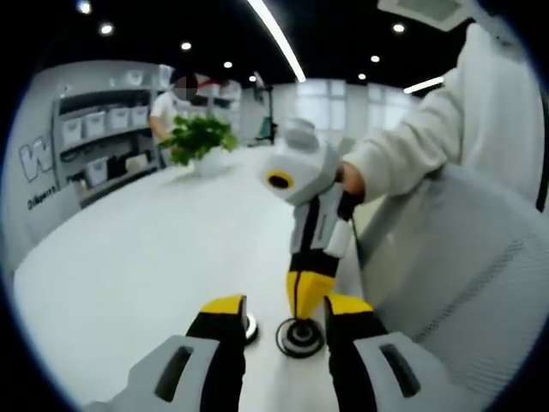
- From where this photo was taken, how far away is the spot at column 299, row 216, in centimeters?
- Roughly 21.7 cm from the viewpoint.
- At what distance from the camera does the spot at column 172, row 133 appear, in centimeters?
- Estimated at 66.4 cm.
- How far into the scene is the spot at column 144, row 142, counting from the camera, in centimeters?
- 209.1 cm.
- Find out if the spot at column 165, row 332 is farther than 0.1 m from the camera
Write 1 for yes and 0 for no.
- 1
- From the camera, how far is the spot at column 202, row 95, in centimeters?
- 261.2 cm, roughly.
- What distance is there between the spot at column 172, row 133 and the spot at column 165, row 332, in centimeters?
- roughly 79.5 cm
